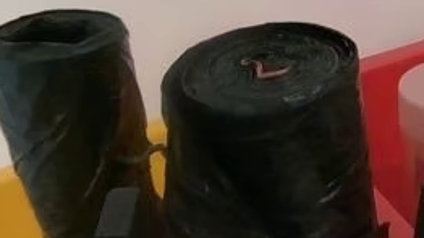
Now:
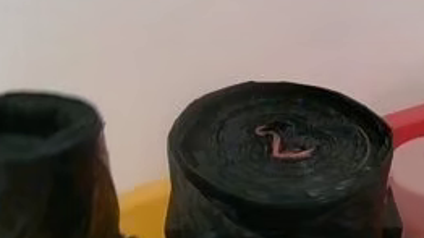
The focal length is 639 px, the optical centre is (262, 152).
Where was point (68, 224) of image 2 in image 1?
[100, 120]
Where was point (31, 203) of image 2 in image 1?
[67, 99]
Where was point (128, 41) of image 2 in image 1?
out of view
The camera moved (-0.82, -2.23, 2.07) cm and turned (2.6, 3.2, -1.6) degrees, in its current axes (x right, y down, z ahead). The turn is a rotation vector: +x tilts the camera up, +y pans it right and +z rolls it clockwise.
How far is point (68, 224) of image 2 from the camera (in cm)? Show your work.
Same point in image 1: (100, 120)
Lens distortion: small
With the camera's turn undone = (100, 120) rotated by (-2.6, -3.2, 1.6) degrees = (62, 144)
Disparity in y = 144 - 224 = -80 px
Pixels from centre = 144 - 152 = -8 px
Depth = (focal length · move down - pixels from centre · move ahead) / disparity = (639 · (-2.23) - (-8) · 2.07) / (-80) = (-1424.97 - (-16.56)) / (-80) = -1408.41 / (-80) = 17.6 cm
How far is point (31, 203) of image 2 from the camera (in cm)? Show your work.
Same point in image 1: (67, 99)
Lens distortion: small
With the camera's turn undone = (67, 99) rotated by (-2.6, -3.2, 1.6) degrees = (29, 121)
Disparity in y = 121 - 203 = -82 px
Pixels from centre = 121 - 152 = -31 px
Depth = (focal length · move down - pixels from centre · move ahead) / disparity = (639 · (-2.23) - (-31) · 2.07) / (-82) = (-1424.97 - (-64.17)) / (-82) = -1360.8 / (-82) = 16.6 cm
